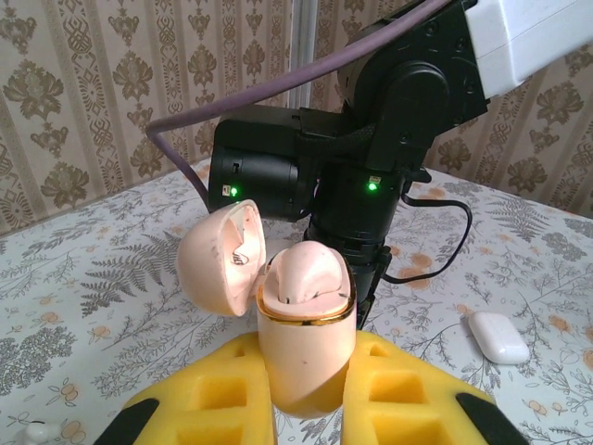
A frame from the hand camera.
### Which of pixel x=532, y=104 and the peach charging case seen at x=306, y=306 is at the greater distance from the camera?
Pixel x=532, y=104

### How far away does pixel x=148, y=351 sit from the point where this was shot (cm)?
~33.6cm

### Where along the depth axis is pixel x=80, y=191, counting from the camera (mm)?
~561mm

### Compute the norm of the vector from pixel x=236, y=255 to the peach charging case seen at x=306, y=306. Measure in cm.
~2.5cm

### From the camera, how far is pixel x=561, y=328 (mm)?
~396mm

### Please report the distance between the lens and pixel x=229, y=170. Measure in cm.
~21.4cm

